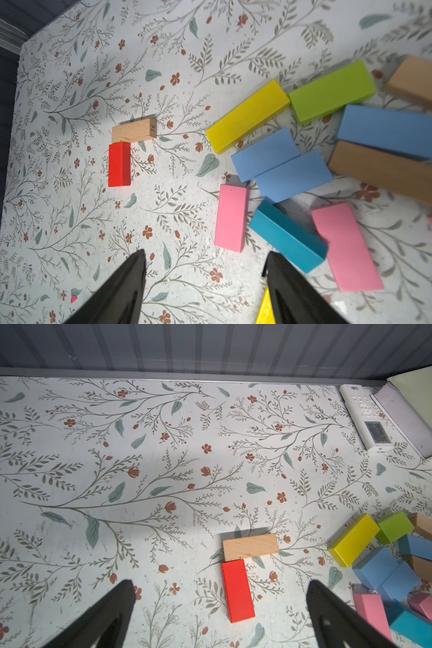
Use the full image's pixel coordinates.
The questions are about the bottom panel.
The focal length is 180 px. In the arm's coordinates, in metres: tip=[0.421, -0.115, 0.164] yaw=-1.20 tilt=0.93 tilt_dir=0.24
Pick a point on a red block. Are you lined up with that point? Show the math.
Red block: at (237, 590)
Going straight down, the gripper lands at: (200, 582)
Offset right in the picture: about 0.044 m
Offset up in the picture: about -0.008 m
Picture right, in the arm's axes = (cos(yaw), sin(yaw)) = (cos(-1.20), sin(-1.20)) = (0.362, -0.932)
Picture up, in the arm's axes = (-sin(yaw), cos(yaw)) = (0.932, 0.362)
Move = offset right * picture right + offset up * picture up = 0.044 * (0.362, -0.932) + (-0.008) * (0.932, 0.362) = (0.008, -0.044) m
New position = tip + move = (0.421, -0.115) + (0.008, -0.044) = (0.429, -0.159) m
Distance to move = sqrt(0.008^2 + (-0.044)^2) = 0.045 m
Lined up (within 0.02 m)? 0.045 >= 0.02, so no
